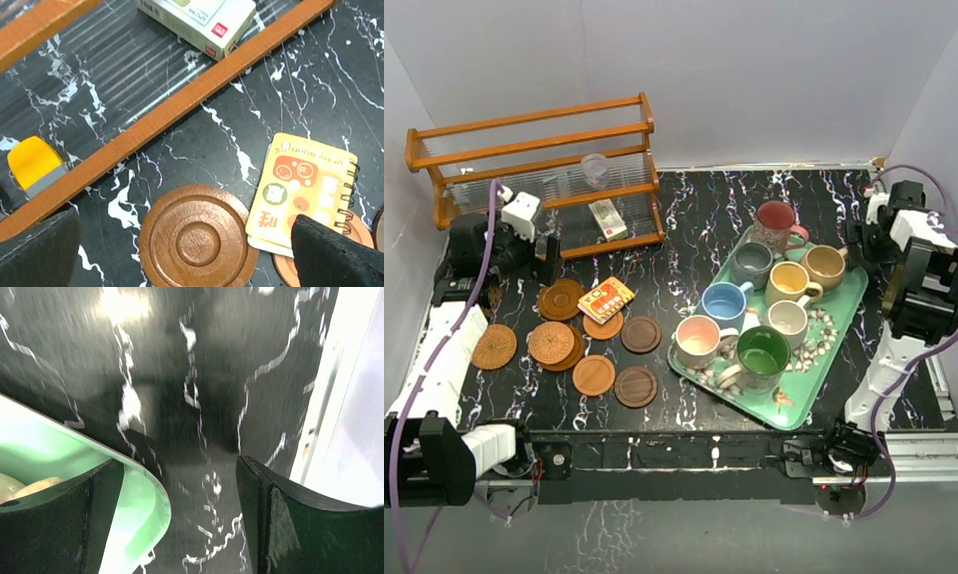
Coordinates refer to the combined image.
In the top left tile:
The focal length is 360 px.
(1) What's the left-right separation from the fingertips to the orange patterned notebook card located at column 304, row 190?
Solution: 105 mm to the right
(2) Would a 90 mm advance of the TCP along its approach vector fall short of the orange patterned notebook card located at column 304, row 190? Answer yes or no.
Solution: yes
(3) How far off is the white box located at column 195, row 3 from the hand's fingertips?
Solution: about 262 mm
